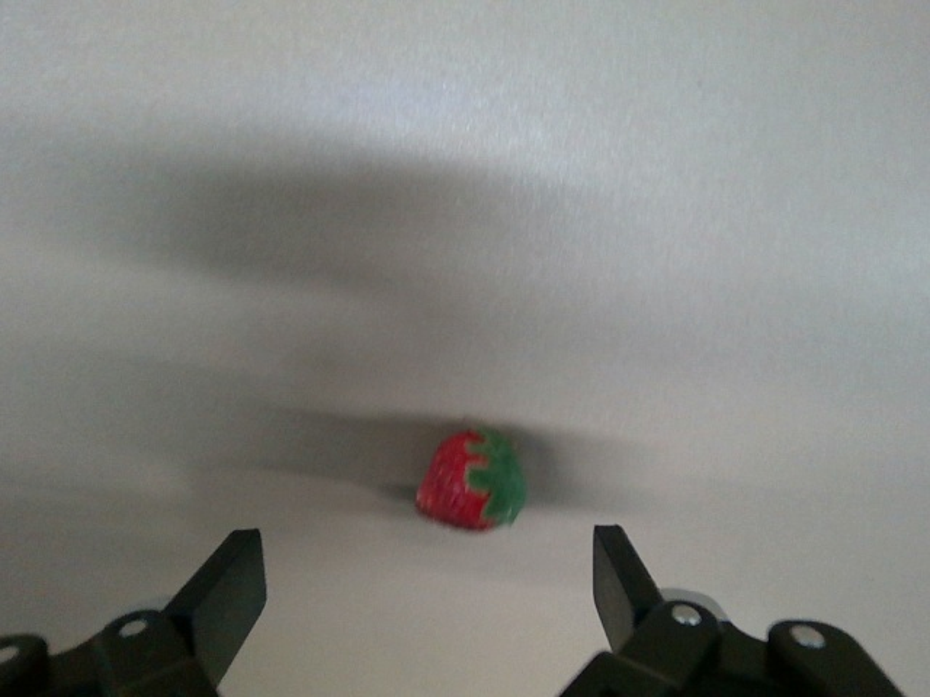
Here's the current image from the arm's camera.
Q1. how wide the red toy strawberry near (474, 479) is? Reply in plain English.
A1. I'd put it at 3.0 cm.

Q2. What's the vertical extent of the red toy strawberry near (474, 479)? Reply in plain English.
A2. It stands 1.9 cm high.

